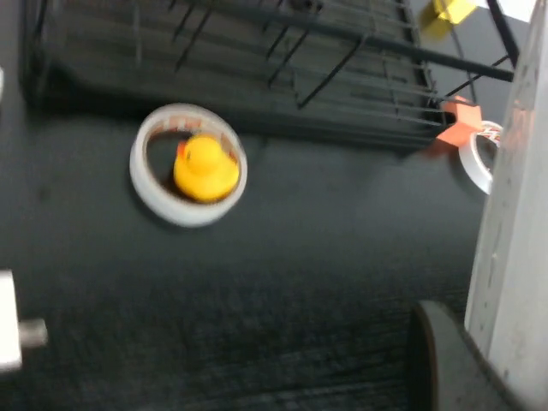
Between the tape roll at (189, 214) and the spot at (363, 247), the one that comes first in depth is the tape roll at (189, 214).
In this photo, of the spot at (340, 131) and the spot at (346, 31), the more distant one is the spot at (340, 131).
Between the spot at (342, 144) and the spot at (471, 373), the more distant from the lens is the spot at (342, 144).
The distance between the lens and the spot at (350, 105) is 21.5 inches.
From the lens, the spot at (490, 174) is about 23.2 inches away.
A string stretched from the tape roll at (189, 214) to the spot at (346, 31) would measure 7.8 inches.
